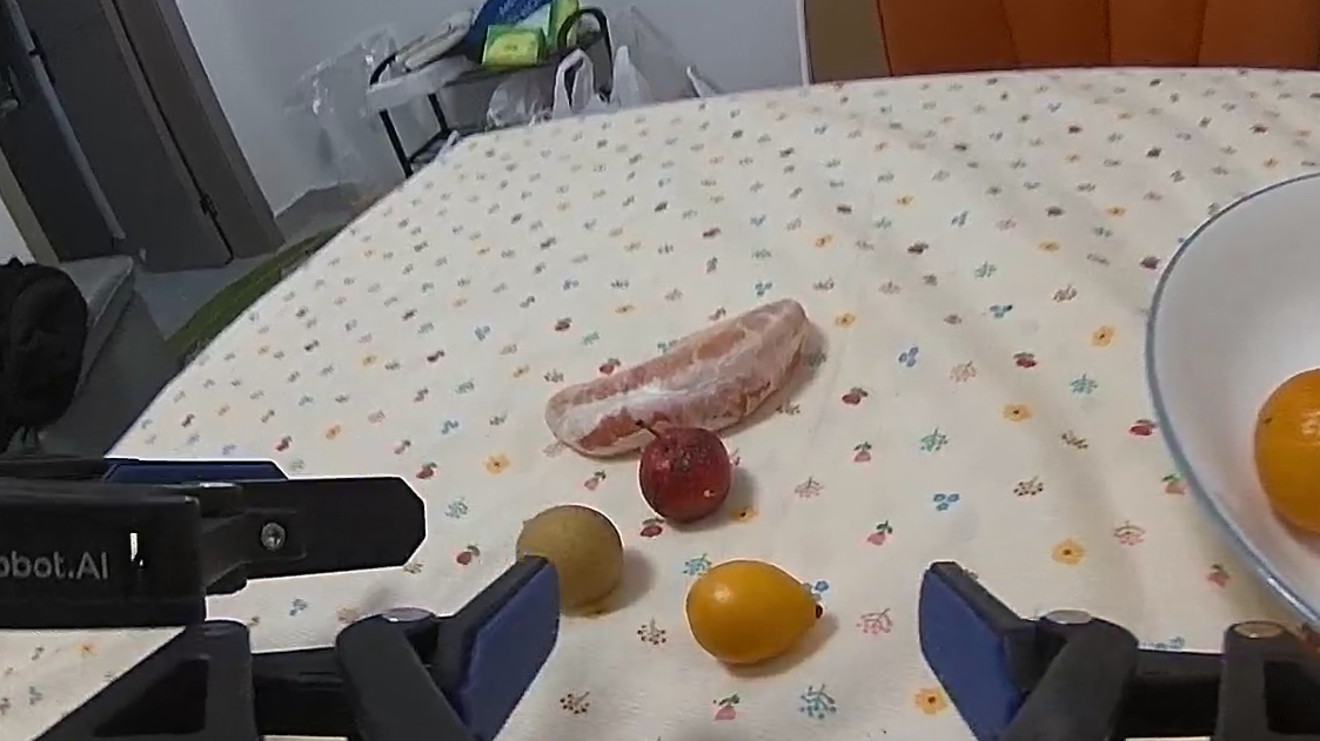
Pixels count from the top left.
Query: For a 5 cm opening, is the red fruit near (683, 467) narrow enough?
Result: Yes.
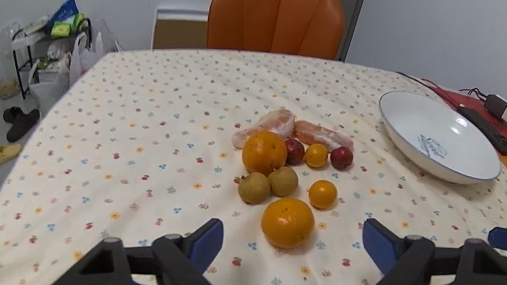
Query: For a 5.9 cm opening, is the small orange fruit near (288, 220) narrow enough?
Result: Yes.
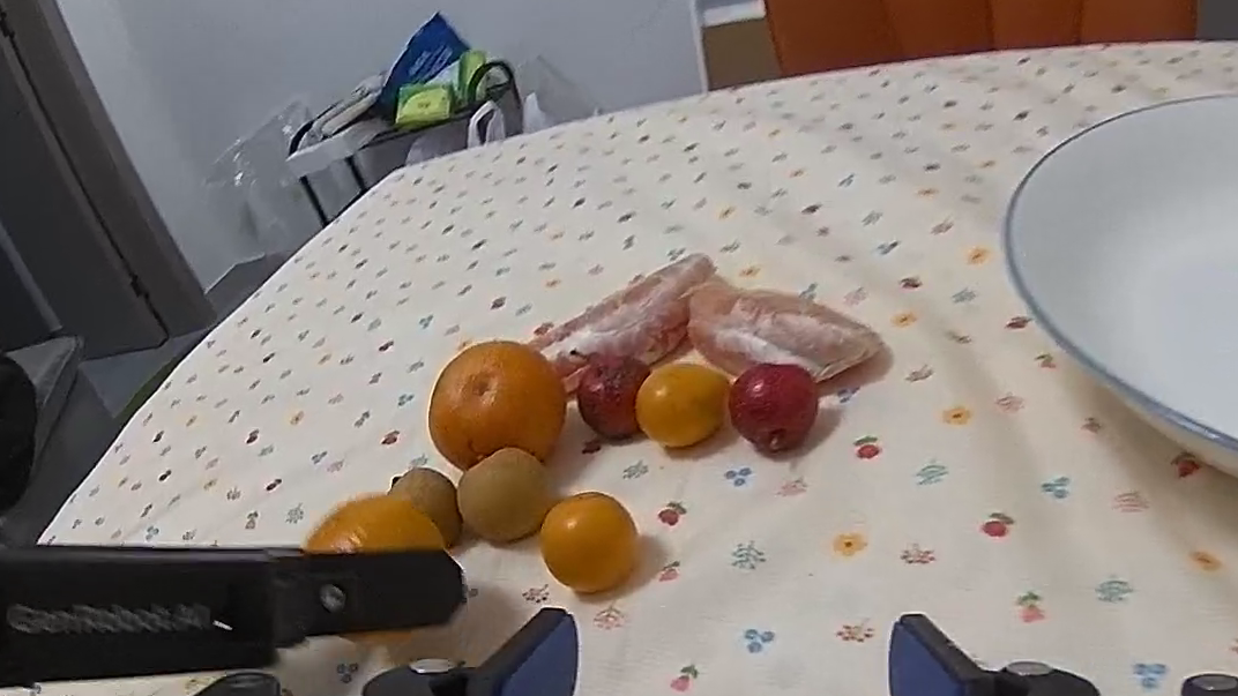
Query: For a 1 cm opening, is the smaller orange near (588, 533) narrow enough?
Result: No.
